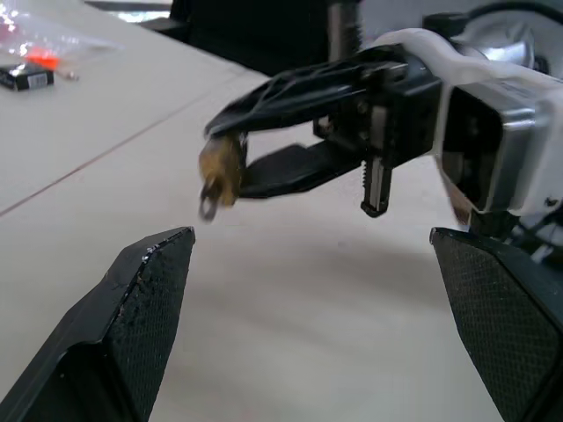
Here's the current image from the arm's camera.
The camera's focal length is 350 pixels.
Q1. Which is closest to the camera between the spot at pixel 505,119 and the spot at pixel 493,331?
A1. The spot at pixel 493,331.

Q2. Is the spot at pixel 235,66 more distant from the camera than 90 centimetres? Write 1 for yes and 0 for no.
A2. 0

Q3. Which is closest to the camera between the spot at pixel 431,140 and the spot at pixel 479,195?
A3. The spot at pixel 479,195.

